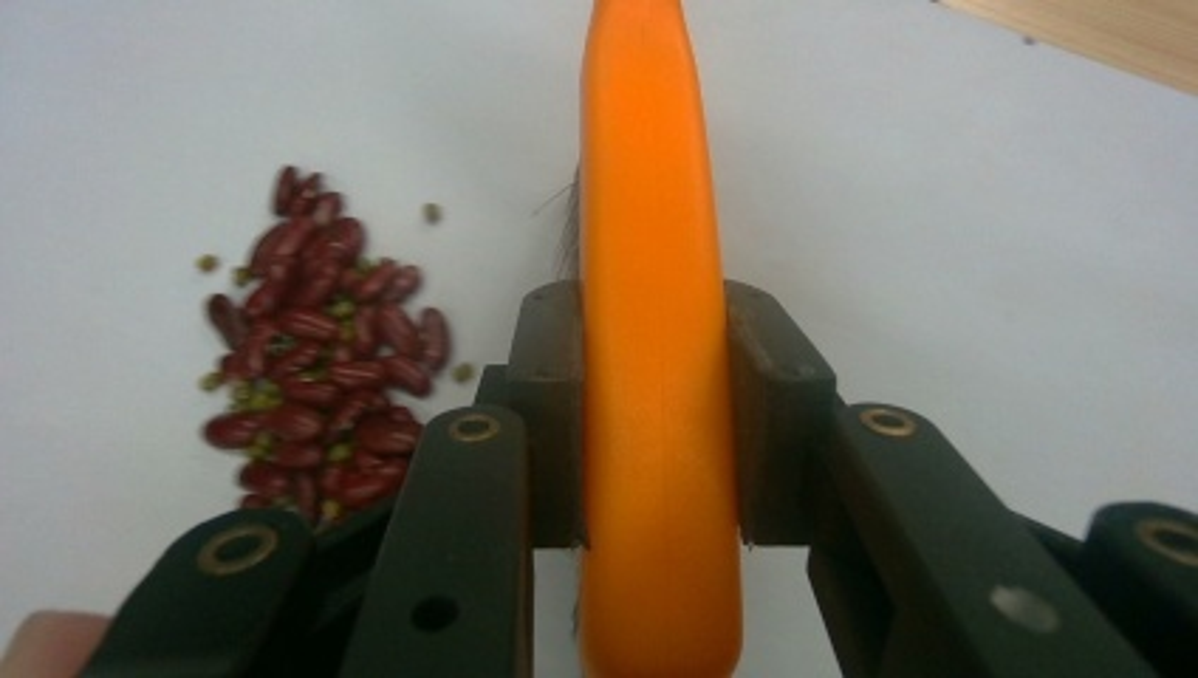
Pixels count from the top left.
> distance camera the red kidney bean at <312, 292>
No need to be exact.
160mm
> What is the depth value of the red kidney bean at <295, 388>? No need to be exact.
151mm
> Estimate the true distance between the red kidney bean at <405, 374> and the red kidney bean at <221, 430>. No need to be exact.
46mm
